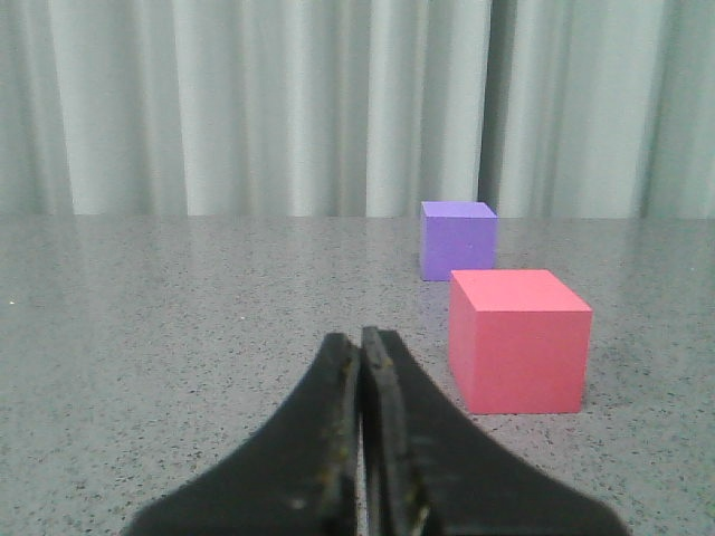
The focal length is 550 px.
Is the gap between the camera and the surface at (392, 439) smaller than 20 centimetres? Yes
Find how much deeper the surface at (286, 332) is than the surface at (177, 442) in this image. About 11.7 centimetres
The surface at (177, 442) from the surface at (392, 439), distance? About 22.4 centimetres
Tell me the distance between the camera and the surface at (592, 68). About 68.4 centimetres
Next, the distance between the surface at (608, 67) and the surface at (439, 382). About 52.9 centimetres
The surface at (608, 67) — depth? About 67.8 centimetres
